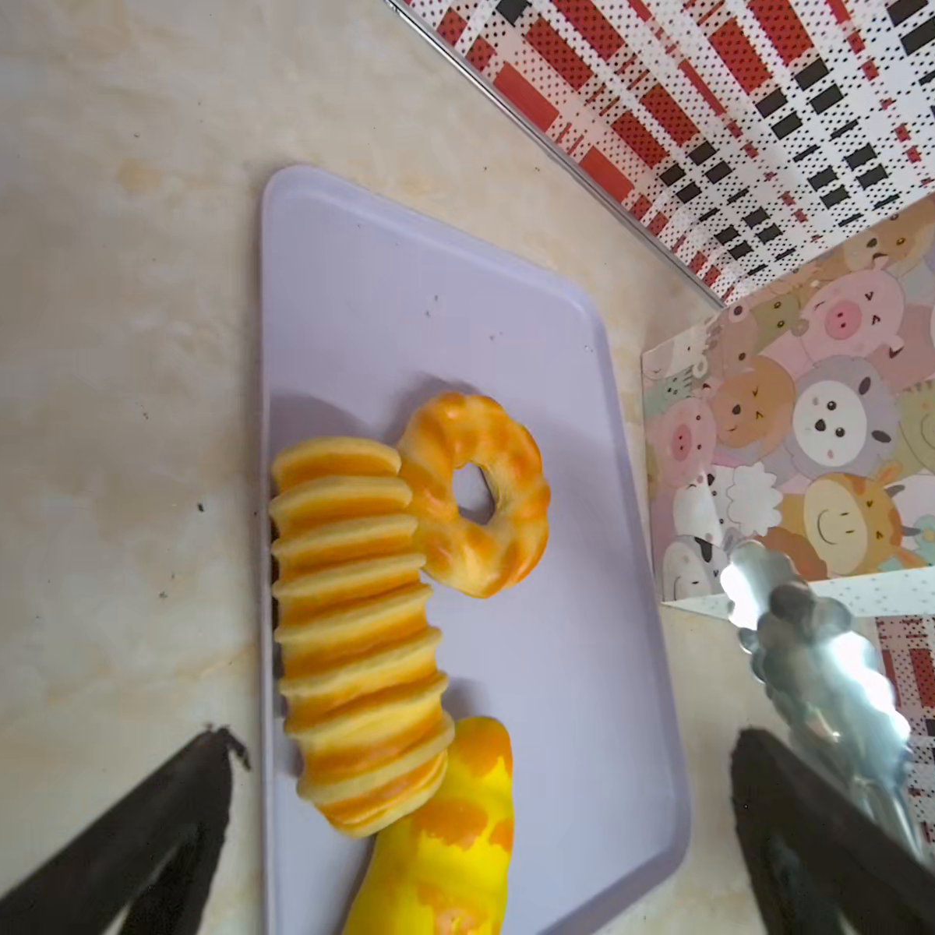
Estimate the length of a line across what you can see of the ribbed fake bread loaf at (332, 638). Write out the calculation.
Physical size ~ 5.8 cm
Edges: (280, 646), (428, 624)
Size in the image = sqrt((428 - 280)**2 + (646 - 624)**2) = 150 px
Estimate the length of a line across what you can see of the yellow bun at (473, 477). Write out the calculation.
Physical size ~ 10.0 cm
Edges: (452, 393), (501, 589)
Size in the image = sqrt((501 - 452)**2 + (589 - 393)**2) = 202 px
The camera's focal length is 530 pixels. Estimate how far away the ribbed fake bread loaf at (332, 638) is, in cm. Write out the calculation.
Distance = focal length * physical size / size in the image = 530 * 5.8 / 150 = 20.5 cm
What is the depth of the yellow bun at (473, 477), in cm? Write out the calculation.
Distance = focal length * physical size / size in the image = 530 * 10.0 / 202 = 26.2 cm
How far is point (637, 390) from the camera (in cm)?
45.7
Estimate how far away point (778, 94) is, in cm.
46.8
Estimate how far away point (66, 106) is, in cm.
22.2
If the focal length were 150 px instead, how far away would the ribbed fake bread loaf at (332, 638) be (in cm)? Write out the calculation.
Distance = focal length * physical size / size in the image = 150 * 5.8 / 150 = 5.8 cm
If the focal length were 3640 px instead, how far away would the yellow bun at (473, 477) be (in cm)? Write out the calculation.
Distance = focal length * physical size / size in the image = 3640 * 10.0 / 202 = 180.2 cm
